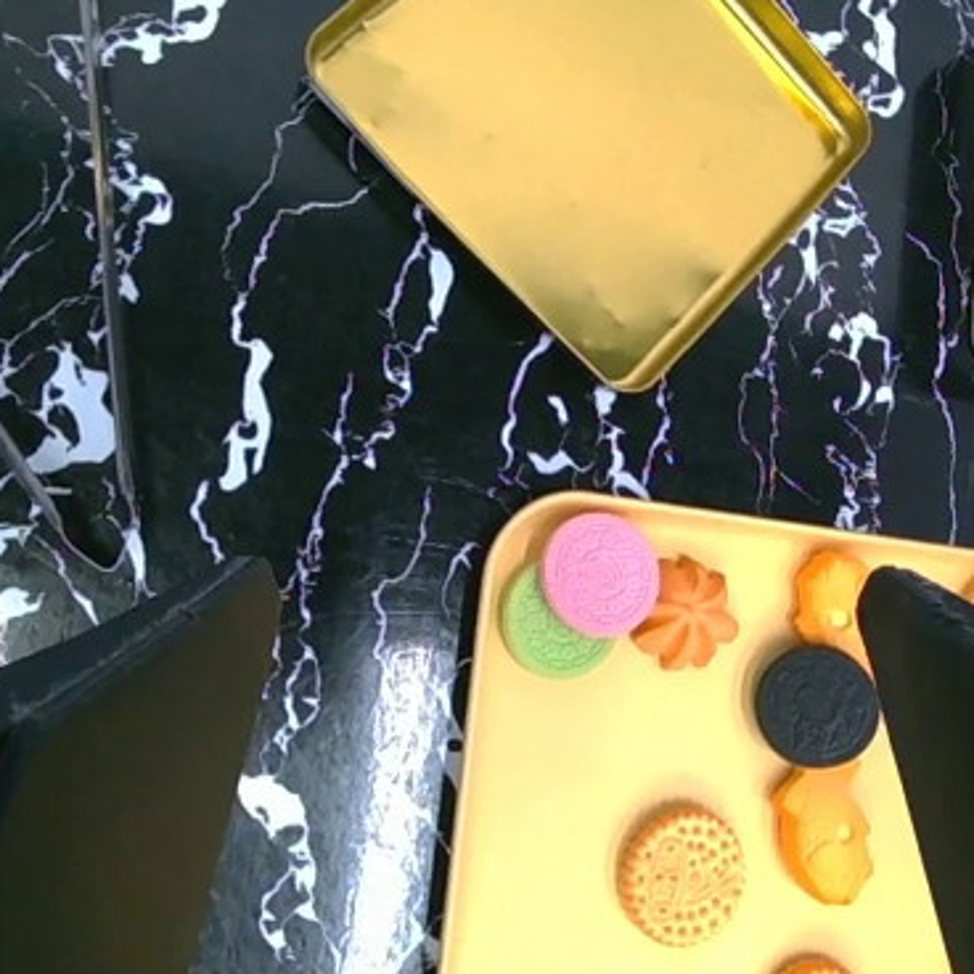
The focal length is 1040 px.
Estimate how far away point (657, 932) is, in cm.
36.5
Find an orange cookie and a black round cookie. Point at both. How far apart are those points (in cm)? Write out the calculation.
Orange cookie: at (681, 858), depth ≈ 37.0 cm
Black round cookie: at (819, 705), depth ≈ 38.7 cm
Difference in the image plane ≈ 7.4 cm
Depth difference = 38.7 − 37.0 = 1.7 cm
Total distance = √(difference in the image plane² + depth difference²) = √(7.4² + 1.7²) = 7.6 cm
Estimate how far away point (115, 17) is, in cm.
34.9
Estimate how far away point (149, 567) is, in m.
0.33
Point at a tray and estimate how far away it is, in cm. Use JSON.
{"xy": [570, 70], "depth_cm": 40.3}
